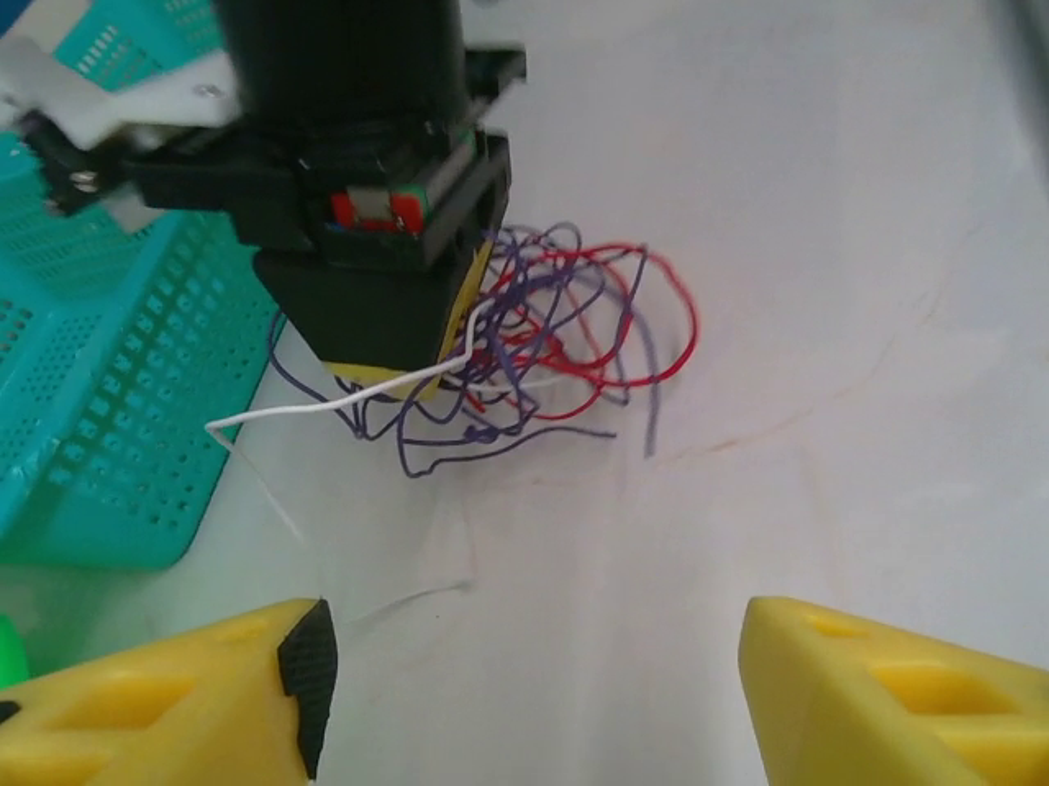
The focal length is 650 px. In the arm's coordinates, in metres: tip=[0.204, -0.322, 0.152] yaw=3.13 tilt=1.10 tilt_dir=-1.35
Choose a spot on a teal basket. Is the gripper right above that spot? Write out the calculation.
Teal basket: at (133, 334)
Going straight down, the gripper lands at: (720, 733)
Gap right in the picture ~ -0.198 m
Gap up in the picture ~ 0.150 m
Picture right, in the arm's axes = (cos(yaw), sin(yaw)) = (cos(3.13), sin(3.13)) = (-1.000, 0.012)
Picture up, in the arm's axes = (-sin(yaw), cos(yaw)) = (-0.012, -1.000)
Move = gap right * picture right + gap up * picture up = -0.198 * (-1.000, 0.012) + 0.150 * (-0.012, -1.000) = (0.196, -0.152) m
Target = tip + move = (0.204, -0.322) + (0.196, -0.152) = (0.400, -0.474) m
Distance to move = sqrt(0.196**2 + (-0.152)**2) = 0.248 m
Lined up (within 0.02 m)? 0.248 >= 0.02, so no
